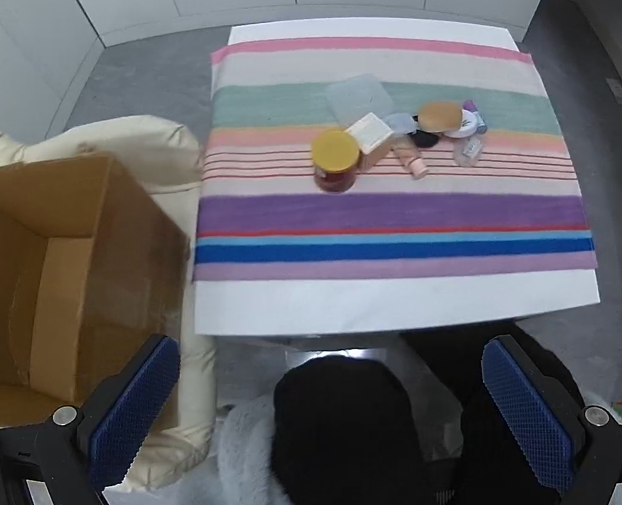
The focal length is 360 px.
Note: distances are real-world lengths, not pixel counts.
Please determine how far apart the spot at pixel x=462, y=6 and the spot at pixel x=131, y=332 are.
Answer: 55.4 inches
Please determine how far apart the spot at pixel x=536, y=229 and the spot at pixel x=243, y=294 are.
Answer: 15.6 inches
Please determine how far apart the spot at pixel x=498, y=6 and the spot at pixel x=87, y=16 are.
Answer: 65.2 inches
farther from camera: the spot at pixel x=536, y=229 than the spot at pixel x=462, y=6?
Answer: nope
